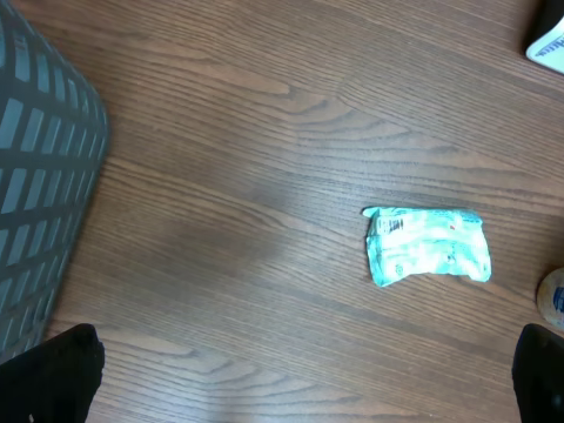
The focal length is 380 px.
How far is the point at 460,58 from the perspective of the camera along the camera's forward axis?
38.9 centimetres

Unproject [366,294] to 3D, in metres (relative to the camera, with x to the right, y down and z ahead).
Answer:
(0.088, 0.087, 0.399)

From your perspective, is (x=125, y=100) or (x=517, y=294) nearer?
(x=125, y=100)

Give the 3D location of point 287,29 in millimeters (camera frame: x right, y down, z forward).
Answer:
(6, -181, 379)

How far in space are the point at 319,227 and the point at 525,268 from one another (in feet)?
0.759

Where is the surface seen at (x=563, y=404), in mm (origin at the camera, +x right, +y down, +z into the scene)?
(56, 39, 74)

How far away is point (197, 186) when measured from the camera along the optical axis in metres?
0.384

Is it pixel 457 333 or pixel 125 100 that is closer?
pixel 125 100

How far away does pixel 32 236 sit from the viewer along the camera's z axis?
256 mm

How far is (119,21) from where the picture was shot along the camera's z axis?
1.217ft

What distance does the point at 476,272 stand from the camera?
36.6 centimetres

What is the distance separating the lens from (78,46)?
370mm

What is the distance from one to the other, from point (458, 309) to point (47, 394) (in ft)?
1.345

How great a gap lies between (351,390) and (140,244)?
0.269 meters

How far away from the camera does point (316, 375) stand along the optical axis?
0.401 meters

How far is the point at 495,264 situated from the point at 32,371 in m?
0.433

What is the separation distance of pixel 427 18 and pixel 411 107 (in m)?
0.092

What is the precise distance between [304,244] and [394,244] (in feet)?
0.291

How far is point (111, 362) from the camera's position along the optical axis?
1.282 feet

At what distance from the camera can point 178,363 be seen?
0.394 meters
